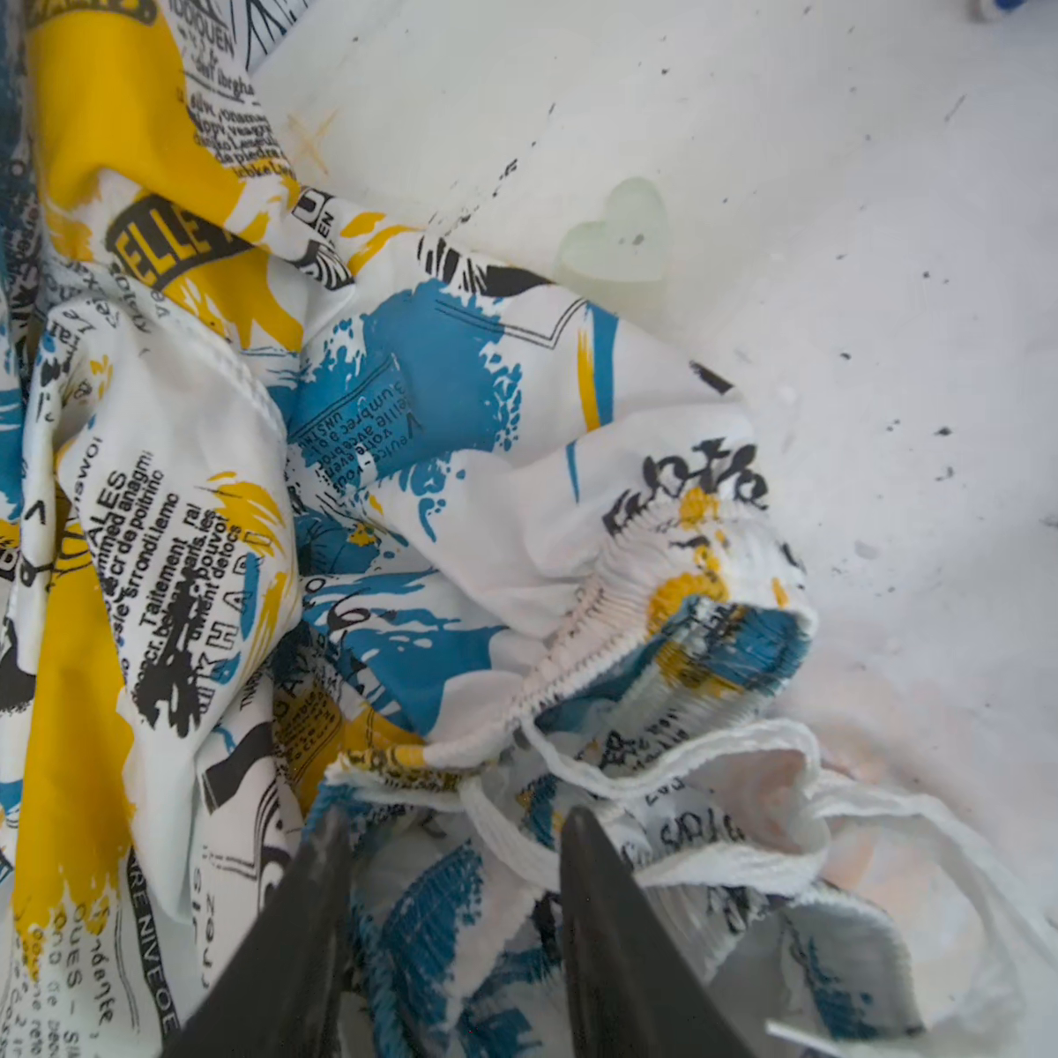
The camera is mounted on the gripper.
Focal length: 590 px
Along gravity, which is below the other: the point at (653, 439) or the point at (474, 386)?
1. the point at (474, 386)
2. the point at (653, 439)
1
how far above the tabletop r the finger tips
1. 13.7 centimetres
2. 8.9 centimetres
2
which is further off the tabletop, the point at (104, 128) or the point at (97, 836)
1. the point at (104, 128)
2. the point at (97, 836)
1
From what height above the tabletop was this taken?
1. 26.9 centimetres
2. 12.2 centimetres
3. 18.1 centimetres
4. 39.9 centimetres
3
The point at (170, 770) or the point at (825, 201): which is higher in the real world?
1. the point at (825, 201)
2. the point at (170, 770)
2
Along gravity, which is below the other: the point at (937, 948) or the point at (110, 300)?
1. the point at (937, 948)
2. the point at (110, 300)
1
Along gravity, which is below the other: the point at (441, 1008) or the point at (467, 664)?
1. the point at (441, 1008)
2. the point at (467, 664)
2
